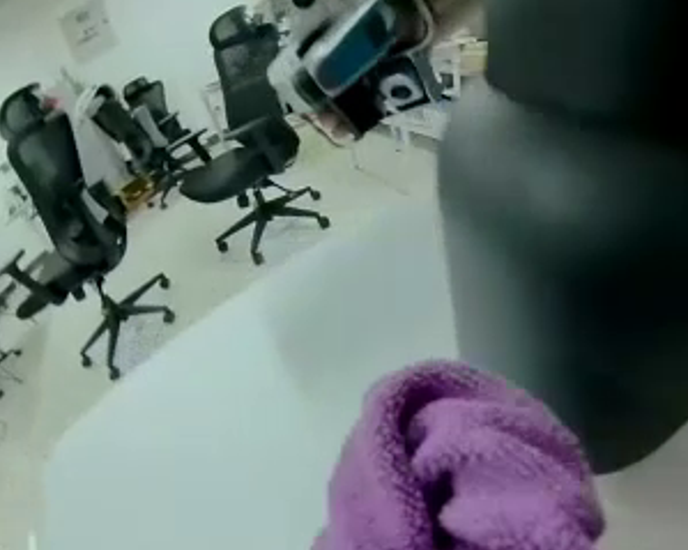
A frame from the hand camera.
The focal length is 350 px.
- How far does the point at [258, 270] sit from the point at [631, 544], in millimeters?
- The distance is about 1946 millimeters.
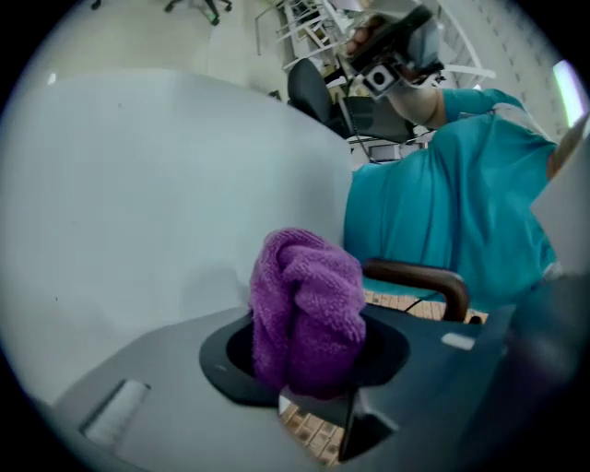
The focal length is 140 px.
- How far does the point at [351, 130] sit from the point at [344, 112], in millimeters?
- The distance is about 143 millimeters.
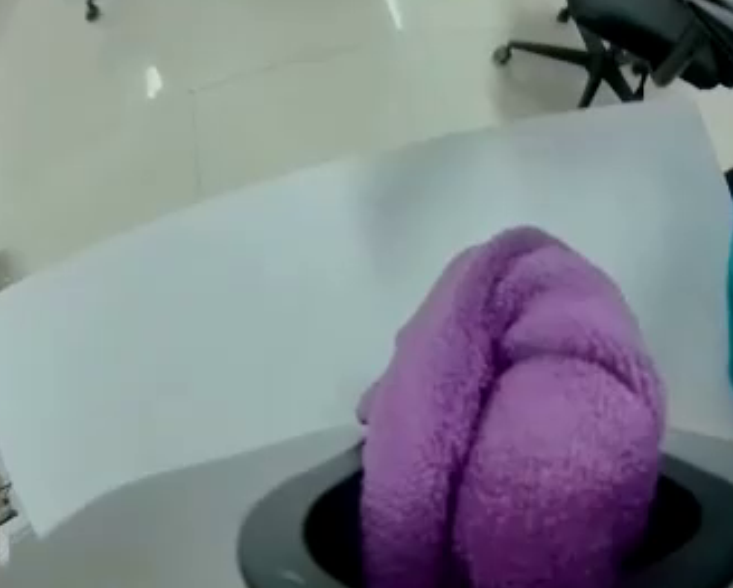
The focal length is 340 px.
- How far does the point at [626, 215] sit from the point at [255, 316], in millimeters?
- The distance is about 339 millimeters.
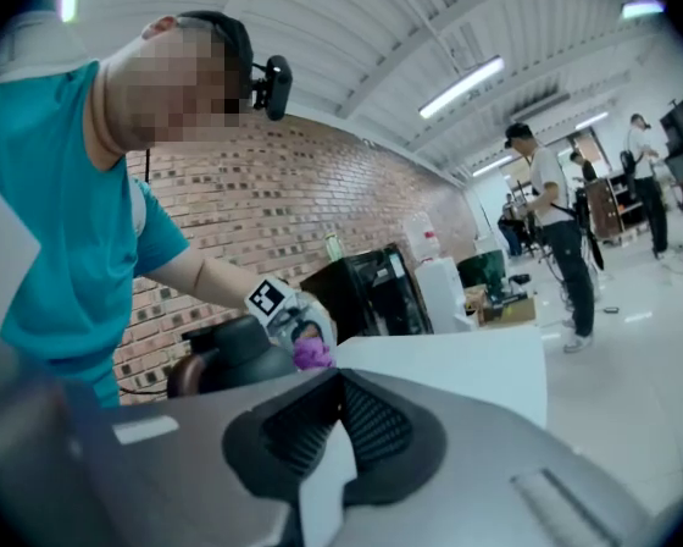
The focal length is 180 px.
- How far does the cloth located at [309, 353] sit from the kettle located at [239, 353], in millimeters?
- The distance is about 138 millimeters.
